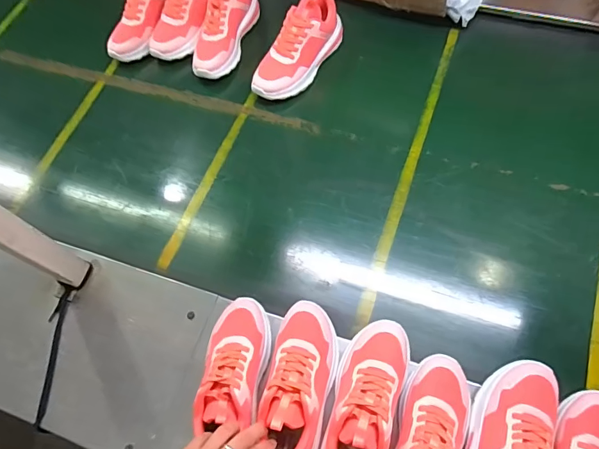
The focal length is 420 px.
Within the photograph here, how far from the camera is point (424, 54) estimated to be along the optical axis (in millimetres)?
924

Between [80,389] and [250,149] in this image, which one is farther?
[250,149]

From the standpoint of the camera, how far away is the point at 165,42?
3.167 ft

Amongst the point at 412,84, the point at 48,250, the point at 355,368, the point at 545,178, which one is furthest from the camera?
the point at 412,84

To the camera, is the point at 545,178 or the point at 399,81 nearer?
the point at 545,178

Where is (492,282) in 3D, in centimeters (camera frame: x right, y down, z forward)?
(31.8, 9.5, 67.9)

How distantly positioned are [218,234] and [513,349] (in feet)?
1.704

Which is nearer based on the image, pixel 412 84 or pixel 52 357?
pixel 52 357

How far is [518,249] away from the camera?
0.702 m

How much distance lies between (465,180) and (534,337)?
294 millimetres

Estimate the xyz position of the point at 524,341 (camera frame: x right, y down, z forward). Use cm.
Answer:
(34.0, 17.7, 62.0)

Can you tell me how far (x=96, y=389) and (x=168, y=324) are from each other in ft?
0.465

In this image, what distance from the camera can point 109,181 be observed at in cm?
85.6

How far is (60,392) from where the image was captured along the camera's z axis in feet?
2.097

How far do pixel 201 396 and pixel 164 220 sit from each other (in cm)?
37.7

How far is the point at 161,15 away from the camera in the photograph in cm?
95.7

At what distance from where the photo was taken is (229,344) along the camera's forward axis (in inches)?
23.05

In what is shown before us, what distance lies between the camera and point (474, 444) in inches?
20.39

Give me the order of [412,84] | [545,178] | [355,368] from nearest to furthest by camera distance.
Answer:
[355,368] → [545,178] → [412,84]

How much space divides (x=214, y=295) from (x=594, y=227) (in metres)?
0.652

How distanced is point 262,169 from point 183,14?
420 mm

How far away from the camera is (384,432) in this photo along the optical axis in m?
0.486

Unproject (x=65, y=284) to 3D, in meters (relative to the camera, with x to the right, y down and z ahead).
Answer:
(-0.378, 0.098, 0.690)
